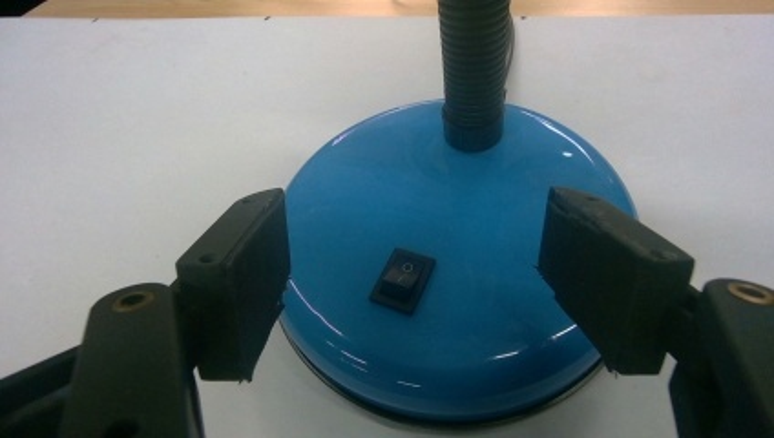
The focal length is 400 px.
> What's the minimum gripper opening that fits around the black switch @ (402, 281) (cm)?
1.4 centimetres
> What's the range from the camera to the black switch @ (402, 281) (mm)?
127 millimetres
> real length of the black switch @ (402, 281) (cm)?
2.0 centimetres
